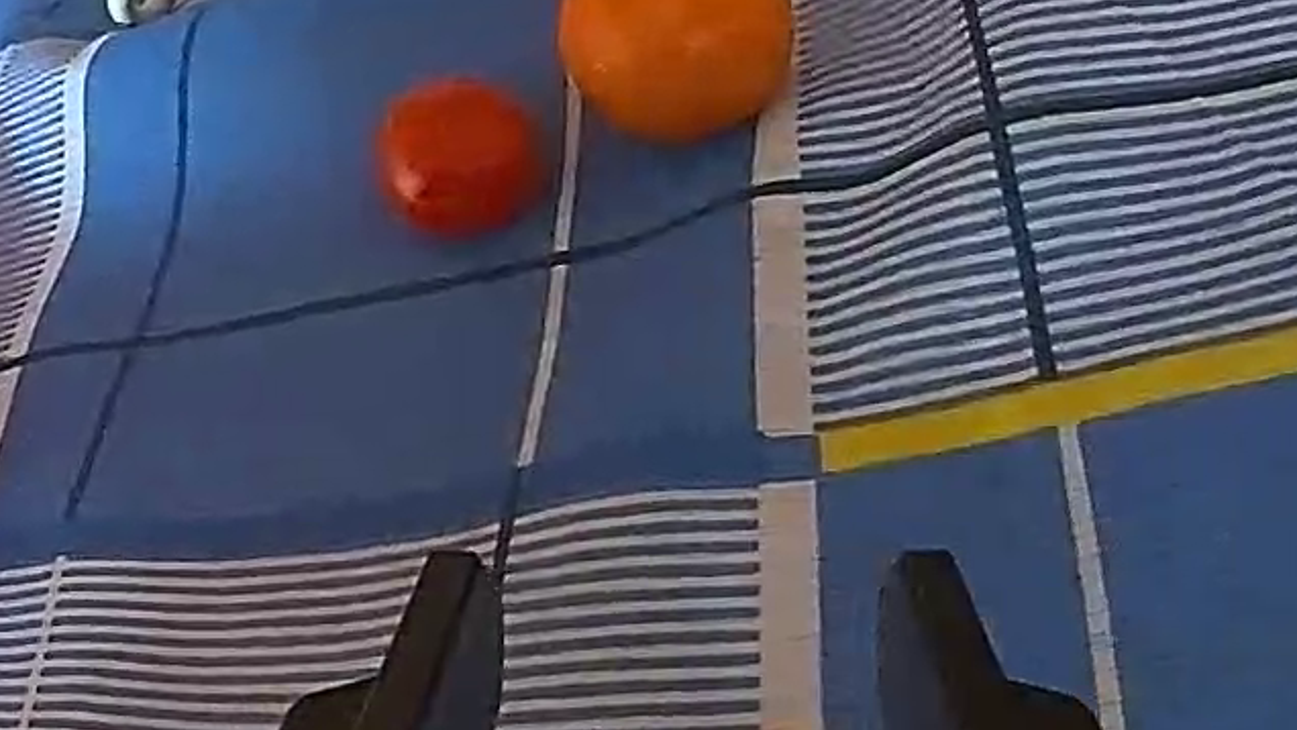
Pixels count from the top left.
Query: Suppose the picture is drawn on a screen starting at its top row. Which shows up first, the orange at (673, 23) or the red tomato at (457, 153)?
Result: the orange
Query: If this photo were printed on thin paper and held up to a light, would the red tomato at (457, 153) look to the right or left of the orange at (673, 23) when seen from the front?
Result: left
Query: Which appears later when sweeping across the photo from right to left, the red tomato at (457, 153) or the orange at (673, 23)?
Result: the red tomato
